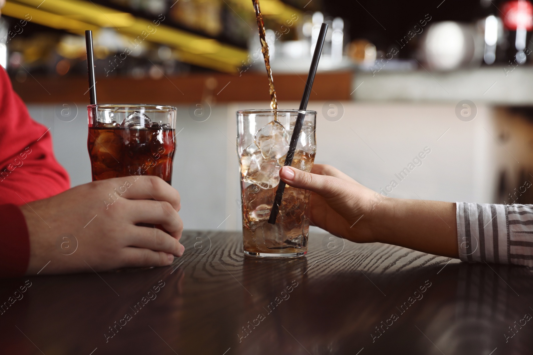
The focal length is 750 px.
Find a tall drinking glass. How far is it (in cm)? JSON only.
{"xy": [265, 181], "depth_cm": 73.3}
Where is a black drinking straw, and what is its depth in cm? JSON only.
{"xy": [298, 119], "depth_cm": 71.4}
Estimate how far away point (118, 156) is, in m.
0.697
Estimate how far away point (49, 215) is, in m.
0.662
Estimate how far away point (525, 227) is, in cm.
72.7
